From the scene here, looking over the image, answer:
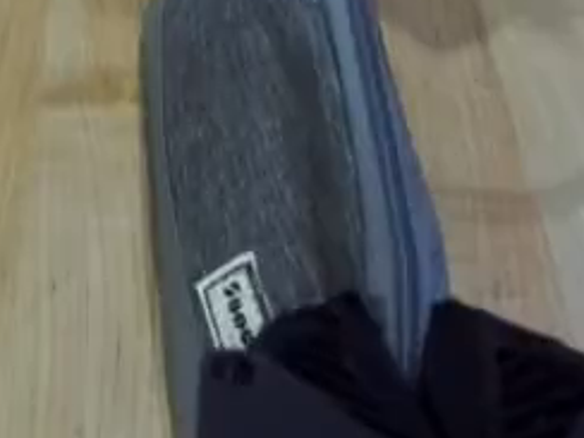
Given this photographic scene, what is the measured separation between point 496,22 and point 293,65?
18.1 cm

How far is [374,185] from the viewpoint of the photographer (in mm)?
212

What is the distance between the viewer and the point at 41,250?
11.21 inches

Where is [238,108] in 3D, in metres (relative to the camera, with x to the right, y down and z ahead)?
(-0.015, -0.030, 0.238)

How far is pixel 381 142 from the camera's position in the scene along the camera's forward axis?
21.7 cm

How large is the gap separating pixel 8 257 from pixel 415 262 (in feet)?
0.471

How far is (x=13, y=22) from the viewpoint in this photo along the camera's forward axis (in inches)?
13.57

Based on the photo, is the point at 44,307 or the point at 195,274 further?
the point at 44,307

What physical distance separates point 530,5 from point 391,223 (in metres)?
0.221

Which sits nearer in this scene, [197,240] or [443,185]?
[197,240]

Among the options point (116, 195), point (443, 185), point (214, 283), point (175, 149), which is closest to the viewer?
point (214, 283)

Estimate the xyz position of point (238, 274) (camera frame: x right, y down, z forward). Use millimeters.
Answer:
(-14, 14, 227)

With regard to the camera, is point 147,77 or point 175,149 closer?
point 175,149

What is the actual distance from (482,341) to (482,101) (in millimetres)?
216

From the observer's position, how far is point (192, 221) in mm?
243

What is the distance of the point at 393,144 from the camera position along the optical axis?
21.8 centimetres

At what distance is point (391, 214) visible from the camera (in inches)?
8.24

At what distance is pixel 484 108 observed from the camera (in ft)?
1.159

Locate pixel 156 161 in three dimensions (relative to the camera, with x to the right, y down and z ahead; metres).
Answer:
(-0.045, -0.019, 0.286)

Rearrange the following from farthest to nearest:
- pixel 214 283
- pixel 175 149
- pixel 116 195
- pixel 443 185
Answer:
pixel 443 185 → pixel 116 195 → pixel 175 149 → pixel 214 283

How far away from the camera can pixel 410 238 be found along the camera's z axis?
207mm

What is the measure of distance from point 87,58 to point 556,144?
18.3 cm

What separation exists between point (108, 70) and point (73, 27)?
2.8 centimetres
